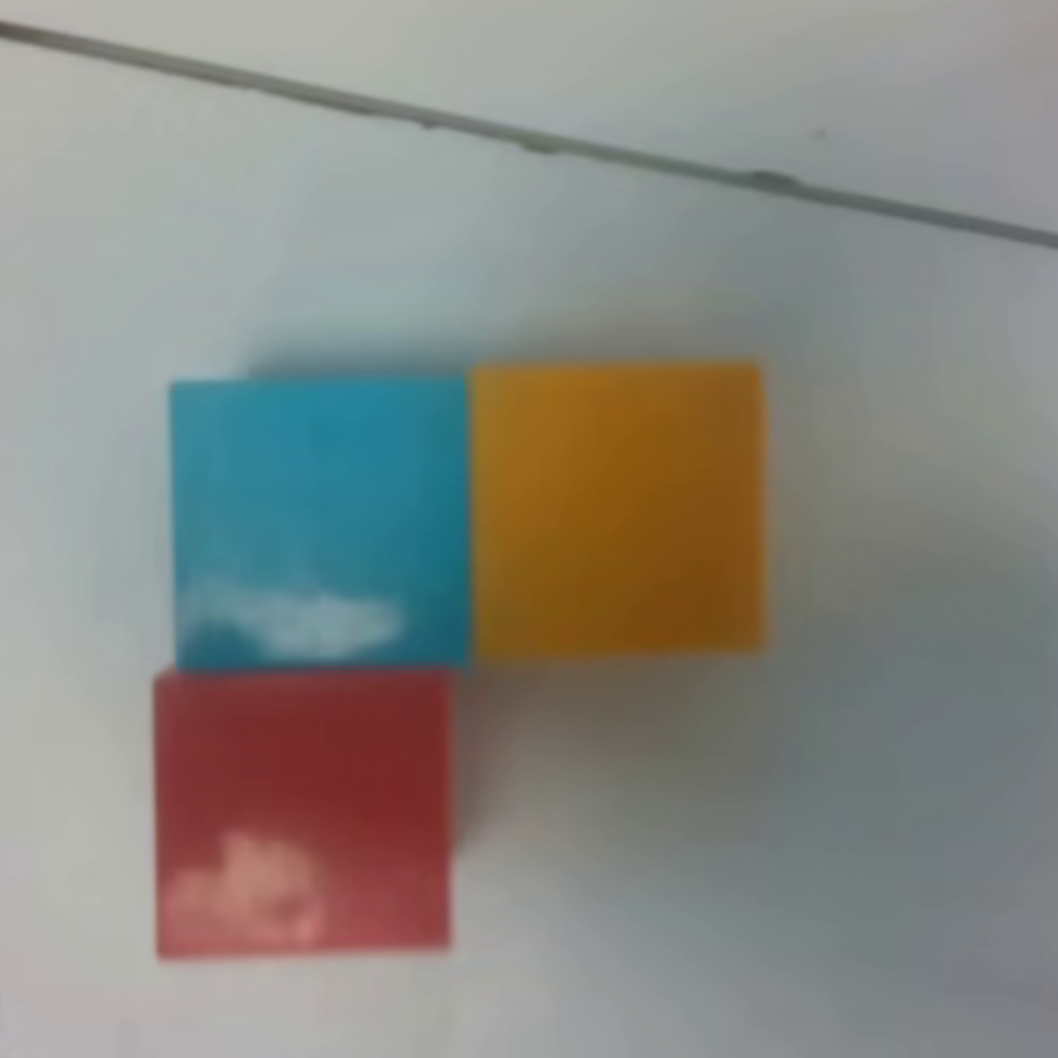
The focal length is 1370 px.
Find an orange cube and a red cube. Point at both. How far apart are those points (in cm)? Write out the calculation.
Orange cube: pixel (621, 510), depth ≈ 18.3 cm
Red cube: pixel (303, 813), depth ≈ 17.9 cm
Difference in the image plane ≈ 5.8 cm
Depth difference = 18.3 − 17.9 = 0.4 cm
Distance = √(difference in the image plane² + depth difference²) = √(5.8² + 0.4²) = 5.8 cm
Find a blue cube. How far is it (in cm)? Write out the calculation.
Position in the image: (323, 524)
Edge pixels: (174, 524), (469, 519)
Apparent size = √((469 − 174)² + (524 − 519)²) = 295 px
Real size ≈ 3.9 cm
Distance from the camera = focal length × real size / apparent size = 1370 × 3.9 / 295 = 18.1 cm
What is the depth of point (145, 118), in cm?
22.0
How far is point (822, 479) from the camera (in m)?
0.222
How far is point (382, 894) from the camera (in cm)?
17.9
